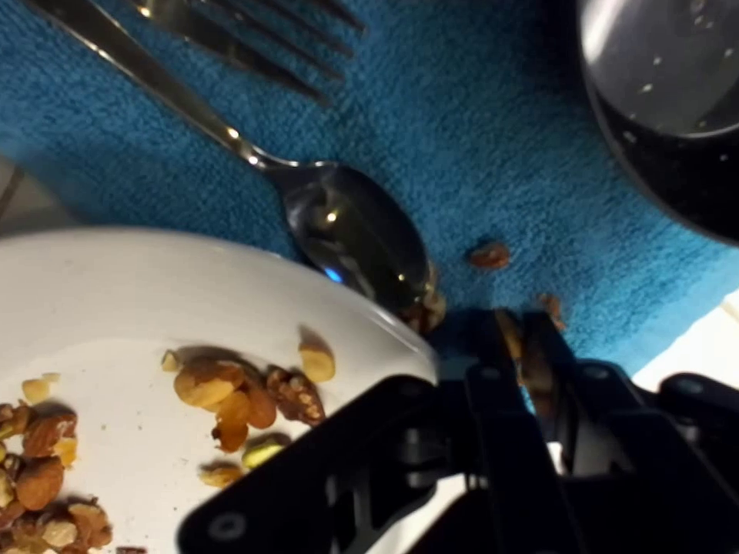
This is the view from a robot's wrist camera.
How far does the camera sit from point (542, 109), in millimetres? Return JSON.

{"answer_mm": 142}

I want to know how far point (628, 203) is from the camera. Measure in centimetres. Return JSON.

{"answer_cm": 15.3}

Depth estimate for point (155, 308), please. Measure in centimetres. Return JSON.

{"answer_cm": 15.5}

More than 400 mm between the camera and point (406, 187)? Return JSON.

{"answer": false}

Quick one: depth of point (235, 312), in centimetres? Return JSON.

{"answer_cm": 15.5}

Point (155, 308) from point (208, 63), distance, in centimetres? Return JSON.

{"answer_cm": 6.4}

